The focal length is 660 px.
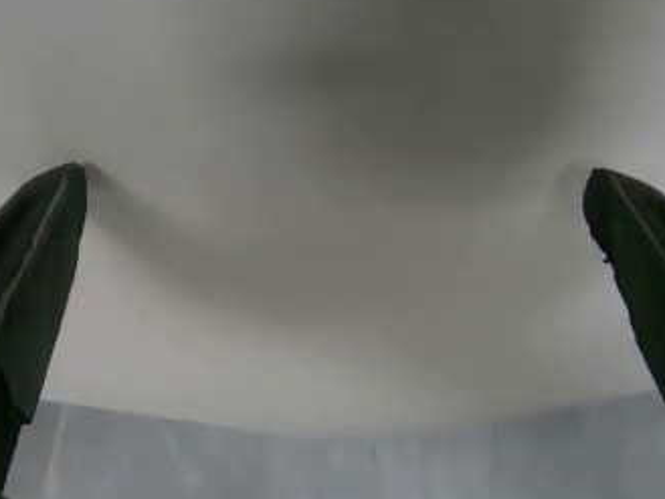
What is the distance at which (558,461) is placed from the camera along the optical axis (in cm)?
62.2

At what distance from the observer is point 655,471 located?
58.8cm

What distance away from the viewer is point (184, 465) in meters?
0.794

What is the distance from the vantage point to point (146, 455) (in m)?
0.821

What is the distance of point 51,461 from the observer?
80.7cm

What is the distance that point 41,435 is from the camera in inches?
31.10

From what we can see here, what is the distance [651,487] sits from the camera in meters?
0.585

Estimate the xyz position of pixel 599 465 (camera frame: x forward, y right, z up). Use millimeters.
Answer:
(607, 232, -189)

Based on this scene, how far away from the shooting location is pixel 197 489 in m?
0.779

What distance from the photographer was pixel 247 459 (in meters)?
0.762

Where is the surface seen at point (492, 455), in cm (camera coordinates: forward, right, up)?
(64.8, 14.9, -19.4)
